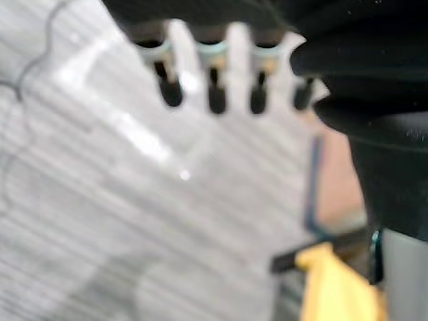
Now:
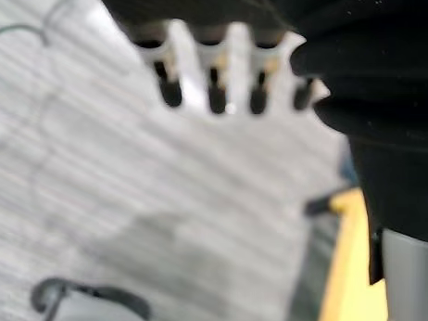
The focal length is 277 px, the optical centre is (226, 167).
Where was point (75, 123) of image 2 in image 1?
[31, 183]
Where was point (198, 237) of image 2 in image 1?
[158, 303]
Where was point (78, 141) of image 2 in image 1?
[32, 201]
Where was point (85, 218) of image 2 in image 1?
[32, 287]
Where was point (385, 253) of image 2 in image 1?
on the gripper
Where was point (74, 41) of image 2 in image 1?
[39, 99]
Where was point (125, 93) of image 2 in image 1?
[88, 150]
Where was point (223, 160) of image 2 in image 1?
[188, 216]
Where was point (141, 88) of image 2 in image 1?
[106, 145]
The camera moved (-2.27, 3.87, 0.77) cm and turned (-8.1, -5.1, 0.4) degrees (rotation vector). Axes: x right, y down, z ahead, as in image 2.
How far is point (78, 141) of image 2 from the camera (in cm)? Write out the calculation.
In image 1: (32, 201)
Lens distortion: small
With the camera's turn undone = (32, 201) rotated by (8.1, 5.1, -0.4) degrees = (68, 162)
Disparity in y = 162 − 141 = 21 px
Pixels from centre = 162 − 167 = -5 px
Depth = (focal length × move down − pixels from centre × move ahead) / disparity = (277 × 3.87 − (-5) × 0.77) / 21 = (1071.99 − (-3.85)) / 21 = 1075.84 / 21 = 51.2 cm
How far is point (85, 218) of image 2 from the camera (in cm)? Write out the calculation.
In image 1: (32, 287)
Lens distortion: small
With the camera's turn undone = (32, 287) rotated by (8.1, 5.1, -0.4) degrees = (75, 239)
Disparity in y = 239 − 218 = 21 px
Pixels from centre = 239 − 167 = 72 px
Depth = (focal length × move down − pixels from centre × move ahead) / disparity = (277 × 3.87 − 72 × 0.77) / 21 = (1071.99 − 55.44) / 21 = 1016.55 / 21 = 48.4 cm
